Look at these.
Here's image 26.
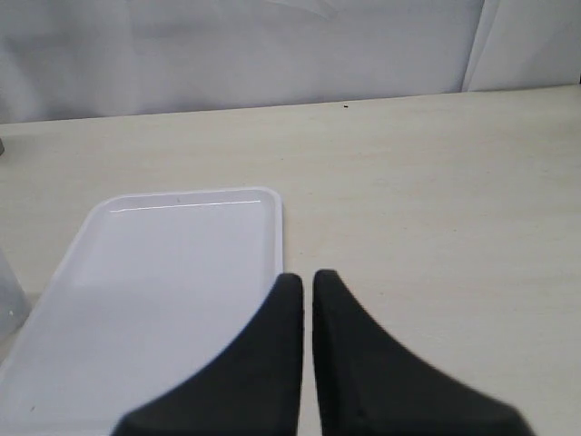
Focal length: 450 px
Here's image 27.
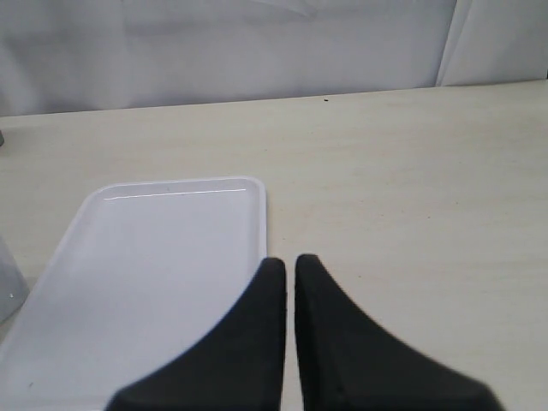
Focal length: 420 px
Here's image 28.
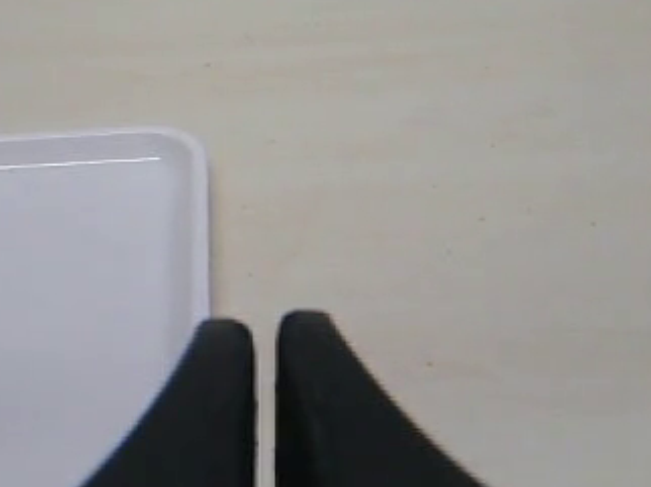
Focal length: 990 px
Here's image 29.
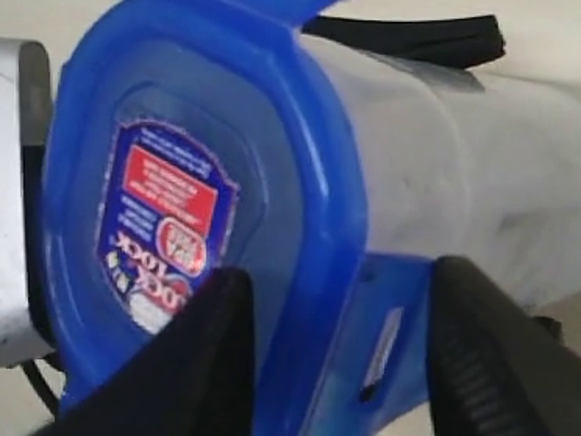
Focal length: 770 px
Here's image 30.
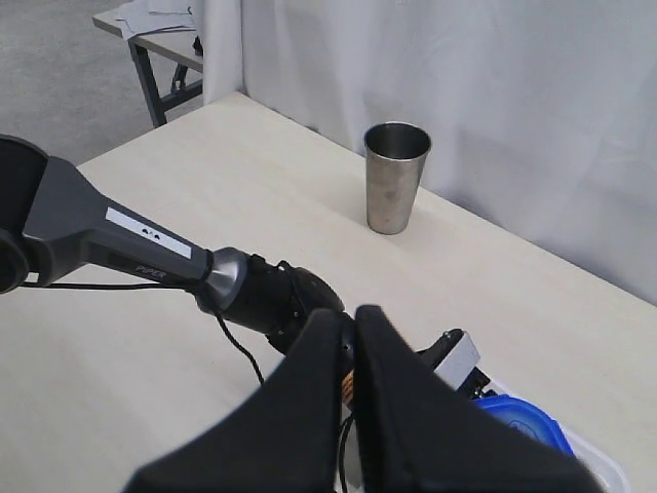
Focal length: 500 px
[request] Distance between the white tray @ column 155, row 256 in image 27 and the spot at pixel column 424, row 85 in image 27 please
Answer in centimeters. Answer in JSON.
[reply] {"estimate_cm": 50.4}
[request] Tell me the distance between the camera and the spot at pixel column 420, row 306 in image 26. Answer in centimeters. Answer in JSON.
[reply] {"estimate_cm": 34.6}
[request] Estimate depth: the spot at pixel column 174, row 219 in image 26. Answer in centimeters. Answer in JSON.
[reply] {"estimate_cm": 46.0}
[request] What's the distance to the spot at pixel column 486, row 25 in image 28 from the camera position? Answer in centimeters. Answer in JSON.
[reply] {"estimate_cm": 57.4}
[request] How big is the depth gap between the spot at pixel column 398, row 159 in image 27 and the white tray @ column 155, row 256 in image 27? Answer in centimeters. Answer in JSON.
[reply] {"estimate_cm": 11.7}
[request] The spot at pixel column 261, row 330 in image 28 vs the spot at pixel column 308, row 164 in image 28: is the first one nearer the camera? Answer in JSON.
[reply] {"estimate": true}
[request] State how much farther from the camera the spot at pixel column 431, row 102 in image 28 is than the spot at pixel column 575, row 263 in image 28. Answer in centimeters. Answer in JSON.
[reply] {"estimate_cm": 9.7}
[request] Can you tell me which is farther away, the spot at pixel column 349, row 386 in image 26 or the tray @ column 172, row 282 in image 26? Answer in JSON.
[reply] {"estimate": "tray @ column 172, row 282 in image 26"}
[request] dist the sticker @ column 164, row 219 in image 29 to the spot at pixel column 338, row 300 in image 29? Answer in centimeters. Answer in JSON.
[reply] {"estimate_cm": 4.1}
